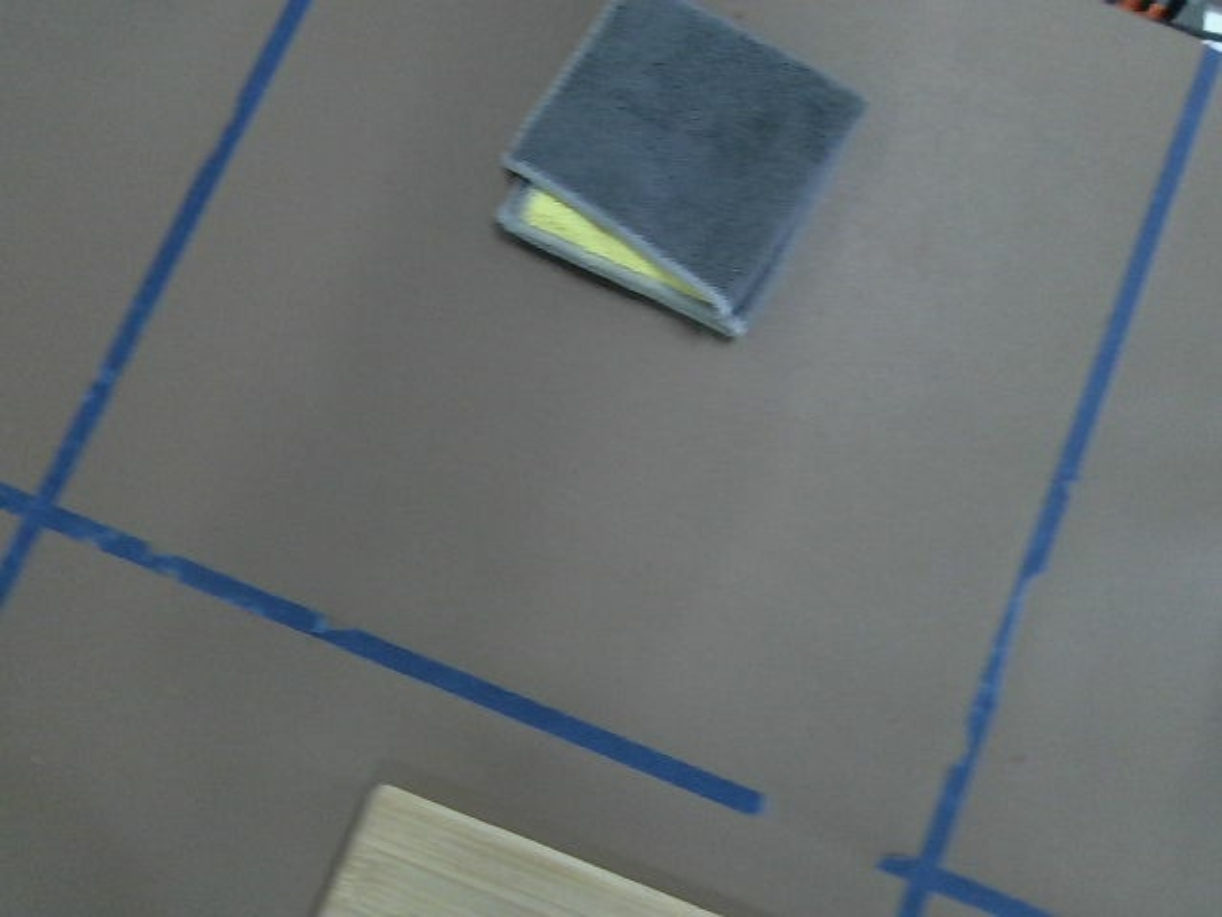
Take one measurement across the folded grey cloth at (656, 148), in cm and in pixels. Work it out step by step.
Physical size: about 12.4 cm
Edge pixels: (549, 90), (799, 226)
Size in the image = sqrt((799 - 549)^2 + (226 - 90)^2) = 285 px
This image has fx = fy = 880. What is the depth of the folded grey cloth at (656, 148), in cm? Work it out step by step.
Depth = focal length * physical size / size in the image = 880 * 12.4 / 285 = 38.3 cm
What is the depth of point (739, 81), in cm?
38.9
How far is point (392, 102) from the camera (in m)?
0.394
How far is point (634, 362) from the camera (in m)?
0.383
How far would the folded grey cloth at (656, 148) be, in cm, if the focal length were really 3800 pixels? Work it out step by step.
Depth = focal length * physical size / size in the image = 3800 * 12.4 / 285 = 165.3 cm
